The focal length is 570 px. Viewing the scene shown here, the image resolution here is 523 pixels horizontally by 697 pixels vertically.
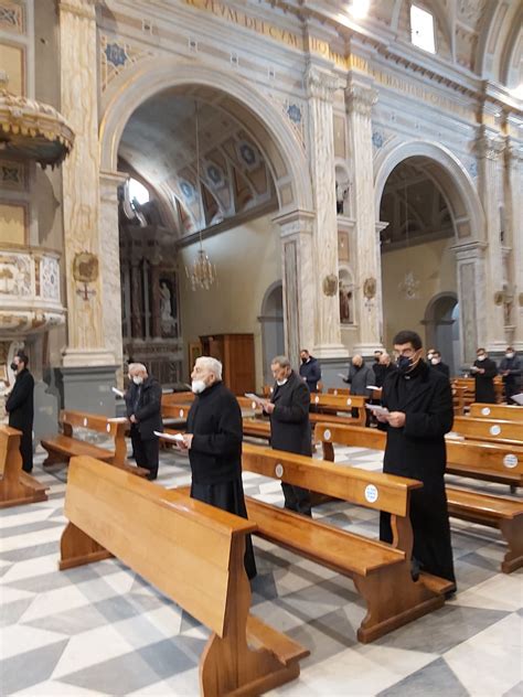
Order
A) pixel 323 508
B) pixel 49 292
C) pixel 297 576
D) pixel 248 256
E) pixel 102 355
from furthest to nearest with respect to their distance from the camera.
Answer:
pixel 248 256 > pixel 102 355 > pixel 49 292 > pixel 323 508 > pixel 297 576

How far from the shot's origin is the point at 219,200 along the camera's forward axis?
17.6m

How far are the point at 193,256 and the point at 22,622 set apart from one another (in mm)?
16627

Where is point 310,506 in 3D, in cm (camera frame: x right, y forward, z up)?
(44, 508, -141)

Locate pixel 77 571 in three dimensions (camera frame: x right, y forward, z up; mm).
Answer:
(-1332, 4125, -1620)

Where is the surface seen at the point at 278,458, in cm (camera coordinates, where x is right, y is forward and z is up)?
(13, 439, -85)

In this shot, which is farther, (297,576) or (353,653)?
(297,576)

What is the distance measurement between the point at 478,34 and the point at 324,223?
9.57 metres

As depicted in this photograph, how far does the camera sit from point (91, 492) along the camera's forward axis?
12.6 ft

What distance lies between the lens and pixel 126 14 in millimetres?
10336

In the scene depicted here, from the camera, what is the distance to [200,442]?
11.5 feet

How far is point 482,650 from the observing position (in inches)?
114

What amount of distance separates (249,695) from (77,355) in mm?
7571

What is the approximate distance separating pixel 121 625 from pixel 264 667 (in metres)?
1.05

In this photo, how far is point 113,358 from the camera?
973 cm

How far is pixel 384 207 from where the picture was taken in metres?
21.0

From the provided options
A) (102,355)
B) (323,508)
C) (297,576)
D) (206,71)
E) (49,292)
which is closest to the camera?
(297,576)

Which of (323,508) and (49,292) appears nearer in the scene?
(323,508)

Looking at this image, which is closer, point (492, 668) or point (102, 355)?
point (492, 668)

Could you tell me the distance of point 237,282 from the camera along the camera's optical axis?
1758cm

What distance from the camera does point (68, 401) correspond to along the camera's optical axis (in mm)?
9273

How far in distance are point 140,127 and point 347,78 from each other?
6.38m

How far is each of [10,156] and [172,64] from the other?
3.88 meters
